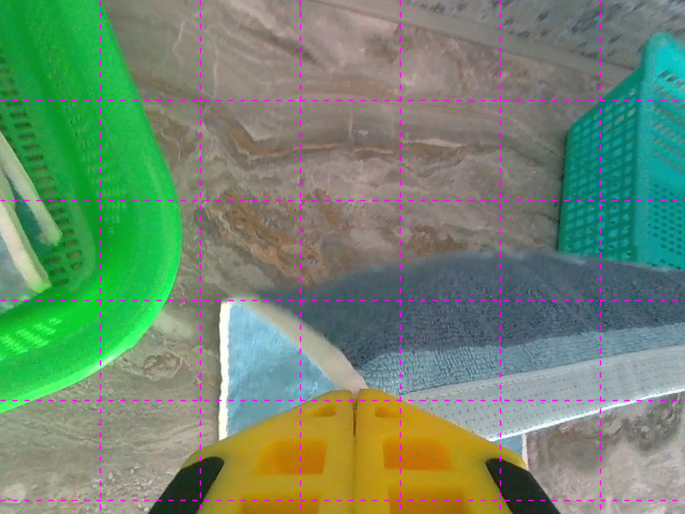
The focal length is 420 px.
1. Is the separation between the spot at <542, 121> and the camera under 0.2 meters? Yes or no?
no
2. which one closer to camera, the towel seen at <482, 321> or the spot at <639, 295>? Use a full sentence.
In this photo, of the towel seen at <482, 321> and the spot at <639, 295>, the one closer to the camera is the towel seen at <482, 321>.
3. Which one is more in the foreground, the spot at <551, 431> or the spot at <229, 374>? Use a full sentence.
The spot at <551, 431> and the spot at <229, 374> differ in depth, and the closer of them is the spot at <229, 374>.
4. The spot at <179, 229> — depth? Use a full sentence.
The spot at <179, 229> lies at roughly 0.183 meters from the camera.
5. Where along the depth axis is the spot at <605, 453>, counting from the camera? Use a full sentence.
The z-distance from the camera to the spot at <605, 453> is 0.407 meters.
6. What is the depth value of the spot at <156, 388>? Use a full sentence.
In this image, the depth of the spot at <156, 388> is roughly 0.256 meters.
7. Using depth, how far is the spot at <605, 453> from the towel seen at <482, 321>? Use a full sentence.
Between the spot at <605, 453> and the towel seen at <482, 321>, the distance is 0.371 meters.
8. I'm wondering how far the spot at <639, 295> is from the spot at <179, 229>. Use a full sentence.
Between the spot at <179, 229> and the spot at <639, 295>, the distance is 0.210 meters.
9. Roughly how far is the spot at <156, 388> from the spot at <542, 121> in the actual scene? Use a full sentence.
The distance from the spot at <156, 388> to the spot at <542, 121> is 0.426 meters.
